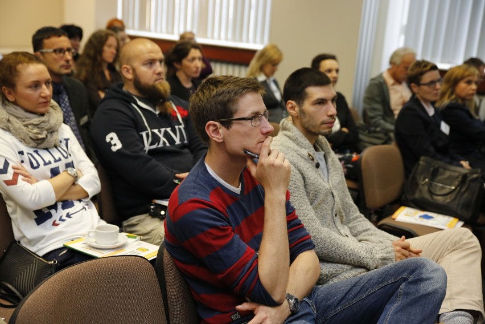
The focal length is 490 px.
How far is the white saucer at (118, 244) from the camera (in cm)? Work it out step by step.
Opposite edges: (84, 241), (128, 240)
Real size ≈ 17.2 cm
Apparent size = sqrt((128 - 84)^2 + (241 - 240)^2) = 44 px
Distance from the camera = focal length * real size / apparent size = 490 * 17.2 / 44 = 191.5 cm
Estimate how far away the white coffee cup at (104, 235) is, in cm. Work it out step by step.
Opposite edges: (92, 232), (119, 232)
Real size ≈ 10.3 cm
Apparent size = 119 - 92 = 27 px
Distance from the camera = focal length * real size / apparent size = 490 * 10.3 / 27 = 186.9 cm
